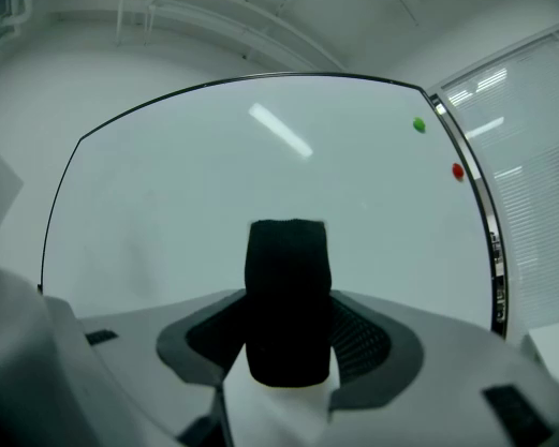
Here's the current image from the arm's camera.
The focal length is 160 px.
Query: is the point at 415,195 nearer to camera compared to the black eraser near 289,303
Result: No.
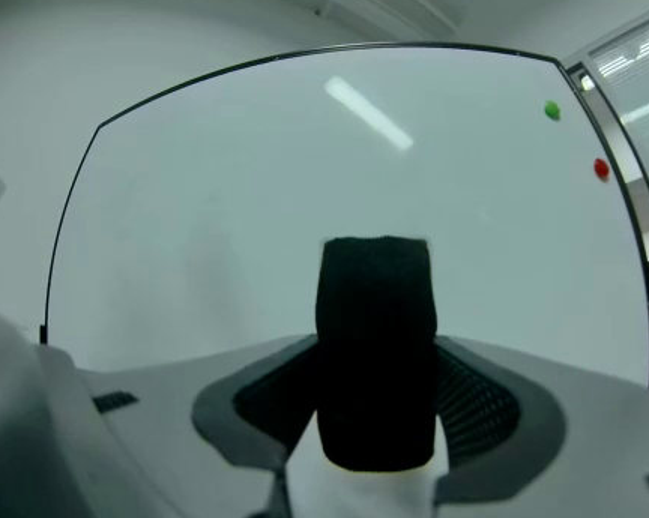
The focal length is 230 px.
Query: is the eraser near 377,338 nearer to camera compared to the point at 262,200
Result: Yes.
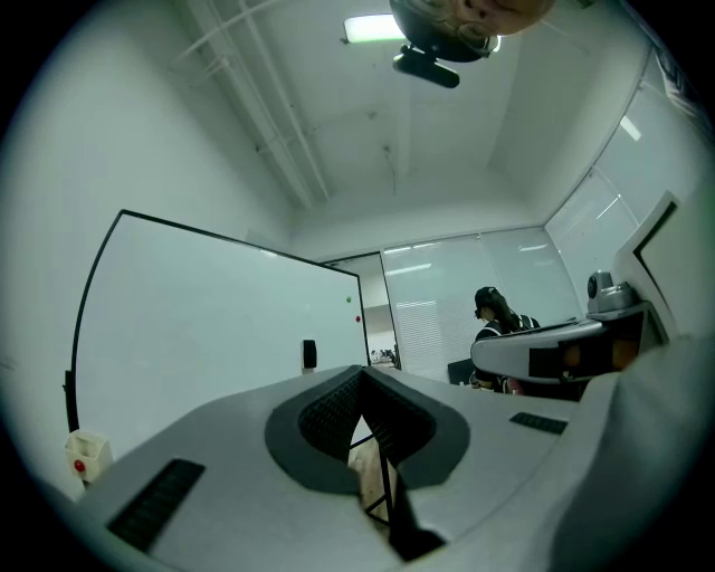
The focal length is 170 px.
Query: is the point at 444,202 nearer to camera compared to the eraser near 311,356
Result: No.
